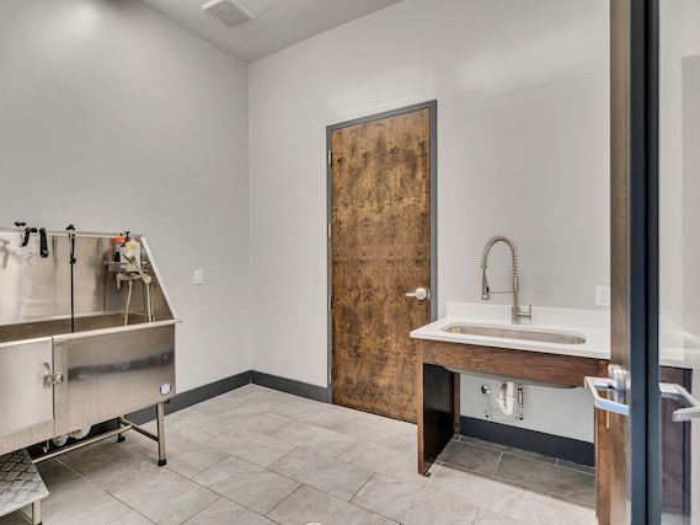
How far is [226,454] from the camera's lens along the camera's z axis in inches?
93.2

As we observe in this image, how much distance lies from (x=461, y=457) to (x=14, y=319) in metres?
2.77

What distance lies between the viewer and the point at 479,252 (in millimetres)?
2451

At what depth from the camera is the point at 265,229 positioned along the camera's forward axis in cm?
360

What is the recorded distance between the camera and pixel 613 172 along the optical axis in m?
0.84

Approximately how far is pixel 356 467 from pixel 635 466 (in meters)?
1.80

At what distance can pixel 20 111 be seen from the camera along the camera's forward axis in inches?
89.3

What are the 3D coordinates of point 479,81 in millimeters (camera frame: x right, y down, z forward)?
(879, -1225, 2432)

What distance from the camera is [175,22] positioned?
10.0ft

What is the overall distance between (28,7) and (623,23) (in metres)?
3.12

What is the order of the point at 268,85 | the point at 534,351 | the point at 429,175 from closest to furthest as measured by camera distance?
the point at 534,351 → the point at 429,175 → the point at 268,85

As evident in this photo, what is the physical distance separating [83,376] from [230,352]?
5.40 feet

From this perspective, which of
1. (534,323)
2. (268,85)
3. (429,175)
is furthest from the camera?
(268,85)

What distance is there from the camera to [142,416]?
282cm

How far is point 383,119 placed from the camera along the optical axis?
9.29 feet

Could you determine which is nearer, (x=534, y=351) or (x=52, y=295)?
(x=534, y=351)

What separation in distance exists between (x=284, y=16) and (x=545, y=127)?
219 cm

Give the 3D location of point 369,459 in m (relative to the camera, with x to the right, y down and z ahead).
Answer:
(0.13, 1.22, 2.26)

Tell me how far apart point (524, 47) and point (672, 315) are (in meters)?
2.24

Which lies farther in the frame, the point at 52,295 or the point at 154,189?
the point at 154,189

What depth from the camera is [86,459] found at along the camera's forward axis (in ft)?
7.67

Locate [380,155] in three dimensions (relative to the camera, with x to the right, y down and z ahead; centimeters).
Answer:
(25, -84, 285)
